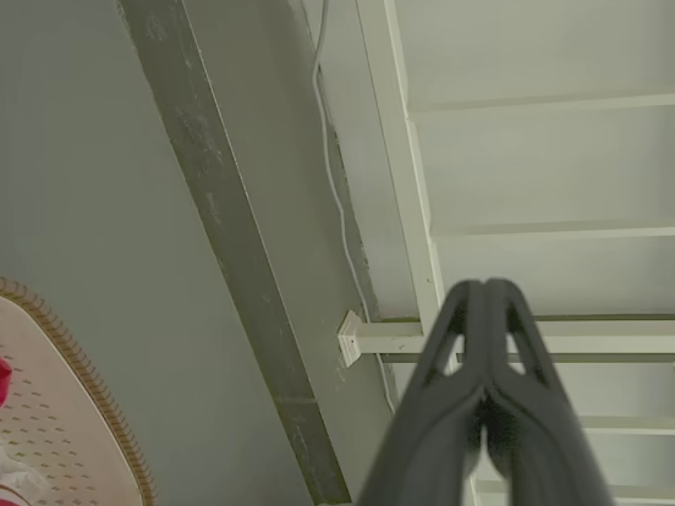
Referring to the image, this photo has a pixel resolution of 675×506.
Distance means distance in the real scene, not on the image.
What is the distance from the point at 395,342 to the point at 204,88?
20.03 inches

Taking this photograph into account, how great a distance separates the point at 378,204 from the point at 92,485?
0.71 metres

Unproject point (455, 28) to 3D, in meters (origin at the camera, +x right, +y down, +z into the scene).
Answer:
(0.189, -0.366, 0.945)

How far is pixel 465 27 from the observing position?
940 millimetres

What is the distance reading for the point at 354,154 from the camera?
1072mm

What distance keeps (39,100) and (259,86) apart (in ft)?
0.94

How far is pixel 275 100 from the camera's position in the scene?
845mm

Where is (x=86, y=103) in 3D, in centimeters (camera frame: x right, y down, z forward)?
(-24.4, -14.8, 64.1)

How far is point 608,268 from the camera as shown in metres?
1.01

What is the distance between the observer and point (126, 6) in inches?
26.86

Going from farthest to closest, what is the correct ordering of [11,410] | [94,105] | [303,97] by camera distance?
1. [303,97]
2. [94,105]
3. [11,410]

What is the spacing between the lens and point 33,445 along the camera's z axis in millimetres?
496

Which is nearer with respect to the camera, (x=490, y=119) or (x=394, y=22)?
(x=394, y=22)

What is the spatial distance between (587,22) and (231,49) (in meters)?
0.54

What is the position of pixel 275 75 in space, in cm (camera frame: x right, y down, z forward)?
(-8.2, -24.5, 84.8)

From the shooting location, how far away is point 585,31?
87.9cm

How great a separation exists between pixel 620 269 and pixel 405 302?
1.393 feet

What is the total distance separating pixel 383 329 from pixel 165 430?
0.41 meters

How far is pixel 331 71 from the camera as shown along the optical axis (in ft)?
3.31

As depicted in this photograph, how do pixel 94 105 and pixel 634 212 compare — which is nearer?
pixel 94 105

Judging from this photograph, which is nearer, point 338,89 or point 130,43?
point 130,43

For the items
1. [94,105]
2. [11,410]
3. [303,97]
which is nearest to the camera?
[11,410]

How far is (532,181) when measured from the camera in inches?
40.67
